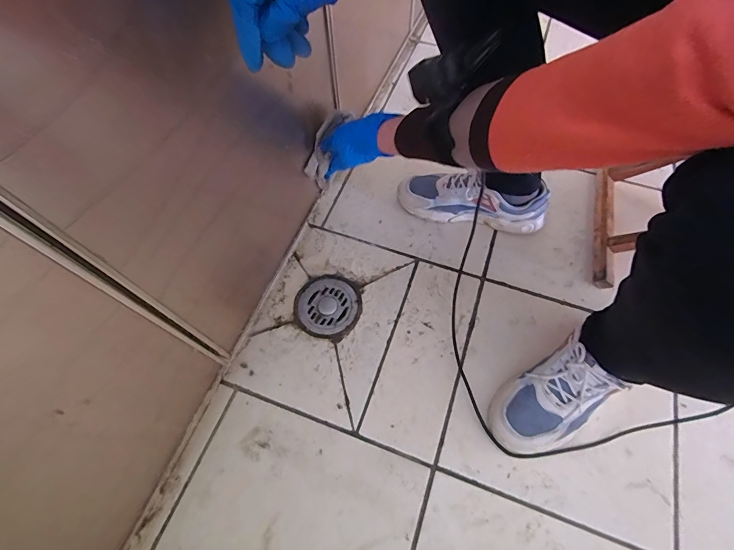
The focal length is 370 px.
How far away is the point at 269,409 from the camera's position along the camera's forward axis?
0.545 metres

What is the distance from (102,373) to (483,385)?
471 millimetres

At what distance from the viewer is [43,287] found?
237 millimetres

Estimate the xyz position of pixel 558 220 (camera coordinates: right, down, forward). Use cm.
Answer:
(37.6, -10.7, 70.9)

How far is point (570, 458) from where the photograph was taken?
1.659 feet

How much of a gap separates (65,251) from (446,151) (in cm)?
31.9

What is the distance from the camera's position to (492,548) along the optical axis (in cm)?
46.4

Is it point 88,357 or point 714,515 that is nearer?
point 88,357

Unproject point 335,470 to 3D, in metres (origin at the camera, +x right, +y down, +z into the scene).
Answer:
(-0.042, 0.269, 0.510)

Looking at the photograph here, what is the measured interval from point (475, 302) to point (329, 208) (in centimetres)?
32.4

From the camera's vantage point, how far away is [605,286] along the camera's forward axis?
610 mm

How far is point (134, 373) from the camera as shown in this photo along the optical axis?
1.120 feet

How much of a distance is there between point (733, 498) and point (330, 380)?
571 millimetres

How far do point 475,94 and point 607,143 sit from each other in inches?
6.38

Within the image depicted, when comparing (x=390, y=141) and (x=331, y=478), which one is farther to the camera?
(x=331, y=478)

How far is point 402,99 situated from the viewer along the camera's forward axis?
2.809 ft

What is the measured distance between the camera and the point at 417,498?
0.491 meters

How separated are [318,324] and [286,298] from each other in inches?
2.87

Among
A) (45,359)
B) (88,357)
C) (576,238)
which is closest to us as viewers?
(45,359)

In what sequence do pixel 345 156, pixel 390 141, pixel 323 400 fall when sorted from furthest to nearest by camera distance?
pixel 323 400, pixel 345 156, pixel 390 141

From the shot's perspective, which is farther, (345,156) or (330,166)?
(330,166)

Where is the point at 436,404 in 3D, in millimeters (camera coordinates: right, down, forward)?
(104, 191, 543)

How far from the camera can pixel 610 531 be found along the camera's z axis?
0.470 metres
